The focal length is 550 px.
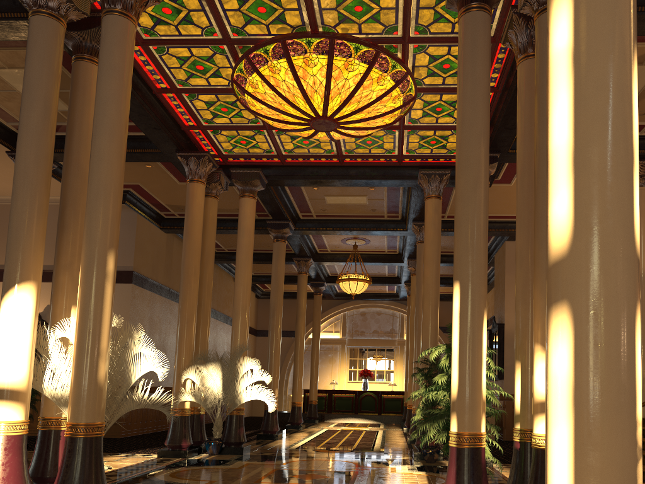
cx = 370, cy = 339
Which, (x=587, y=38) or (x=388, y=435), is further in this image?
(x=388, y=435)

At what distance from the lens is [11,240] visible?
5.77m

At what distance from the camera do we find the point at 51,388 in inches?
241

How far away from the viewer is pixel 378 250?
18.9m

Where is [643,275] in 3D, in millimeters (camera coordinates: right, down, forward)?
(5320, -1227, 10520)

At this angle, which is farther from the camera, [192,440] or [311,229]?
[311,229]

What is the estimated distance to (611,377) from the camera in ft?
6.56

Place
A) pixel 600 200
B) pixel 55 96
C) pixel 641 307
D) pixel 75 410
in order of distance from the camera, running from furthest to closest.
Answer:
pixel 641 307, pixel 55 96, pixel 75 410, pixel 600 200

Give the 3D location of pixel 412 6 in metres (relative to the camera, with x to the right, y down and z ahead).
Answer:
(0.54, -4.23, 6.96)

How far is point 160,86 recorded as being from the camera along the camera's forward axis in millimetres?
8937

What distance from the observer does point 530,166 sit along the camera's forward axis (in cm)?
645

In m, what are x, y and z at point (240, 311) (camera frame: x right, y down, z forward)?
(-2.59, -0.58, 11.32)

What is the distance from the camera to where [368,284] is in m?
17.7

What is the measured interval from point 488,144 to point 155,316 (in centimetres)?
1261

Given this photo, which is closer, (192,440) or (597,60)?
(597,60)

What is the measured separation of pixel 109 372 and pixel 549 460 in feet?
18.5

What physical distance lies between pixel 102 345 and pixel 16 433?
1244 millimetres

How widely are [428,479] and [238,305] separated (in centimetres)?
552

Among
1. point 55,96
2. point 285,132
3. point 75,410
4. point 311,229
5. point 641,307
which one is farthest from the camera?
point 311,229

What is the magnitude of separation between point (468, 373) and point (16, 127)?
10.3 meters

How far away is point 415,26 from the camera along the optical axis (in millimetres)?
7332

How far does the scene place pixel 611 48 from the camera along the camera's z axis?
2.12m

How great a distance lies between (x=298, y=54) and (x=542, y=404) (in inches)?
229
